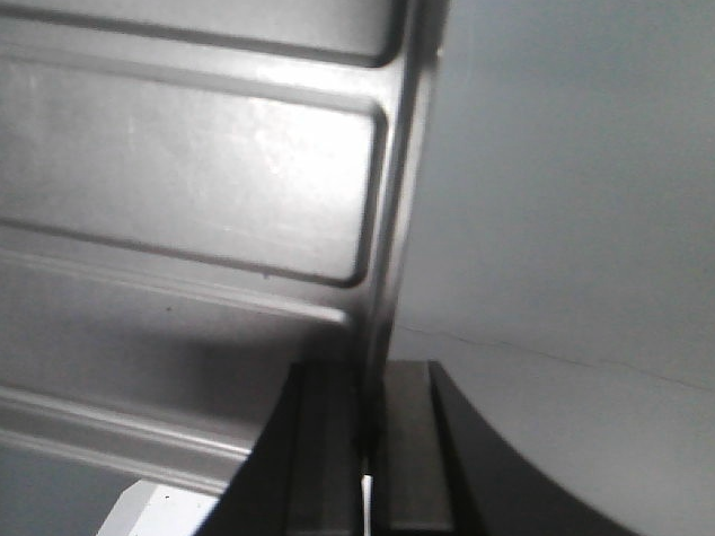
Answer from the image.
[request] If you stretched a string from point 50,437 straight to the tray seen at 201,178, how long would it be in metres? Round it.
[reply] Looks like 0.07 meters.
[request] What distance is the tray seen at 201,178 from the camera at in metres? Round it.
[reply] The depth is 0.12 meters.
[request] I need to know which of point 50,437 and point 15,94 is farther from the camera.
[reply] Probably point 50,437.
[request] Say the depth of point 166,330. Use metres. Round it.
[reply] Point 166,330 sits about 0.12 meters away.
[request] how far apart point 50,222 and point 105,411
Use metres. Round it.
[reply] Around 0.05 meters, point to point.
